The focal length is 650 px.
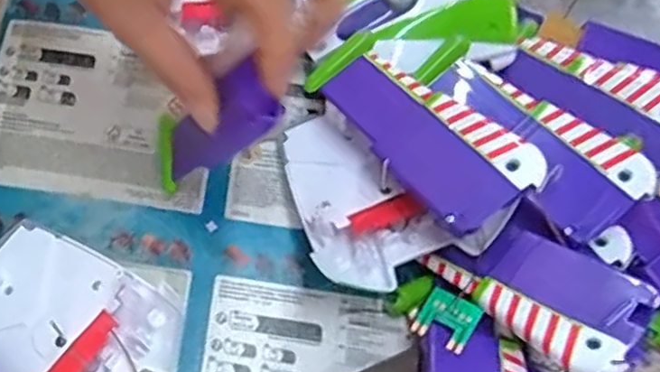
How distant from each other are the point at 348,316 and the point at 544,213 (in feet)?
0.350

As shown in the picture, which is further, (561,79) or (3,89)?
(561,79)

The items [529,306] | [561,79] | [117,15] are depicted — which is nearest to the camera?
[117,15]

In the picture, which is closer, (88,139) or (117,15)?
(117,15)

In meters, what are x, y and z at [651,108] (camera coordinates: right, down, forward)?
(0.160, -0.038, 0.384)

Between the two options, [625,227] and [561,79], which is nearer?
[625,227]

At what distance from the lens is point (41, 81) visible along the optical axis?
364 mm

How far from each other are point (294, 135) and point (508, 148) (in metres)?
0.110

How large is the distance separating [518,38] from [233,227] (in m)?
0.189

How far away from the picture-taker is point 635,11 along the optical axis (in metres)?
0.464

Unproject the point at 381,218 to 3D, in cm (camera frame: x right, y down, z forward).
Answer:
(2.4, 1.7, 34.5)

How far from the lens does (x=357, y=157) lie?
364mm

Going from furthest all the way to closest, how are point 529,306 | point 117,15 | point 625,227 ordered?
point 625,227, point 529,306, point 117,15

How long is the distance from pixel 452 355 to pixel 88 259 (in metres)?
0.179

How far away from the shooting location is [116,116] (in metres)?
0.366

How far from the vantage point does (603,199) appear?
347 millimetres

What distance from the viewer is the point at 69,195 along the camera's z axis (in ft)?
1.102

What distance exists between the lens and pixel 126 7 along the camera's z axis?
271 mm

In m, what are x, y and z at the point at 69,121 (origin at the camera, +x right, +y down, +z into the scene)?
(-0.149, -0.038, 0.357)

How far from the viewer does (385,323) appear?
347 millimetres

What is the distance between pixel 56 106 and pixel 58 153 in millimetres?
31

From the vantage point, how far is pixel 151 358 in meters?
0.294

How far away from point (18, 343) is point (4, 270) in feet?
0.127
